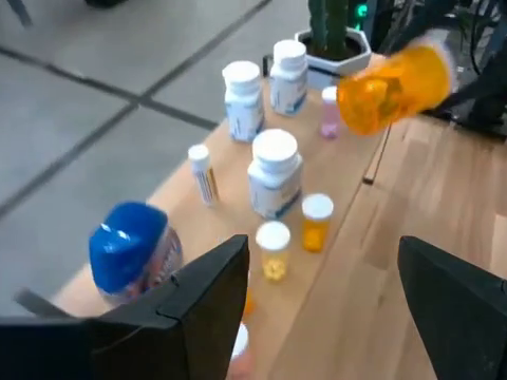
Which is nearer to bumping into the bottom border of the picture: the blue-lidded jar at 129,248 or the white bottle at 275,169?
the blue-lidded jar
Is the list [the white bottle at 275,169, the blue-lidded jar at 129,248] already sorted by image x from largest to smallest, with x growing rightward?
yes
If a line-scan sensor read this frame column by column starting from the right edge, which would it capture first, the blue-lidded jar at 129,248 or the white bottle at 275,169?
the white bottle
